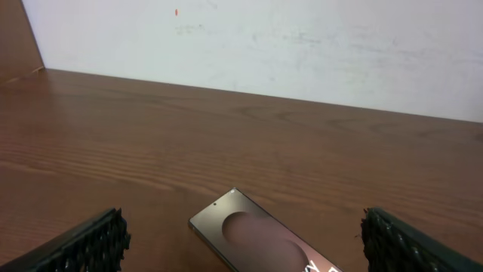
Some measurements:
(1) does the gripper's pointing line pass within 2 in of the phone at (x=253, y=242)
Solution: No
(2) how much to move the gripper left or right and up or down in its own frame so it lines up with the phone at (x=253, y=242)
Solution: 0.5 in right, 5.6 in down
